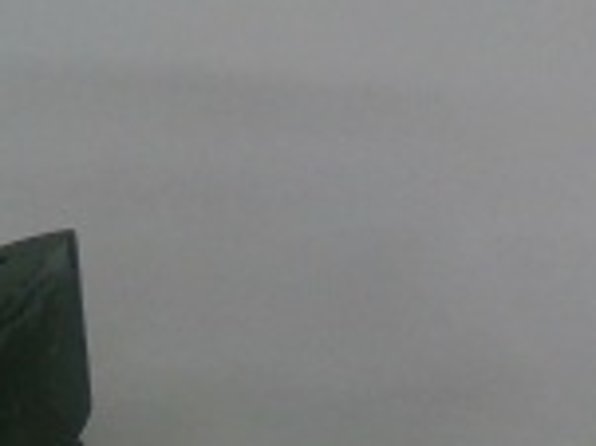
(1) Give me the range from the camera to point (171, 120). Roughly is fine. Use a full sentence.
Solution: The distance between the camera and point (171, 120) comes out to 148 mm.
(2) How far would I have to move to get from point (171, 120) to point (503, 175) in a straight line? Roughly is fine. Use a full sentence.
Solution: The distance of point (171, 120) from point (503, 175) is about 59 mm.
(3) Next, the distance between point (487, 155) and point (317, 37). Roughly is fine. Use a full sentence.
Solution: The estimated distance from point (317, 37) to point (487, 155) is 39 mm.
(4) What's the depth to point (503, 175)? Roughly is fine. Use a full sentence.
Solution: From the lens, point (503, 175) is about 154 mm away.
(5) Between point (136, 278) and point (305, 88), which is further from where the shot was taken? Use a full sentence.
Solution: Between point (305, 88) and point (136, 278), the more distant from the lens is point (305, 88).
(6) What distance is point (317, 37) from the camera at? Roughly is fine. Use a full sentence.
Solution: From the viewpoint of this photo, point (317, 37) is 164 mm away.
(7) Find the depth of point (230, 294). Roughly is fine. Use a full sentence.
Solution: Judging by eye, point (230, 294) is 131 mm from the camera.
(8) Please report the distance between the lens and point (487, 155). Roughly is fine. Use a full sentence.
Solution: Judging by eye, point (487, 155) is 156 mm from the camera.
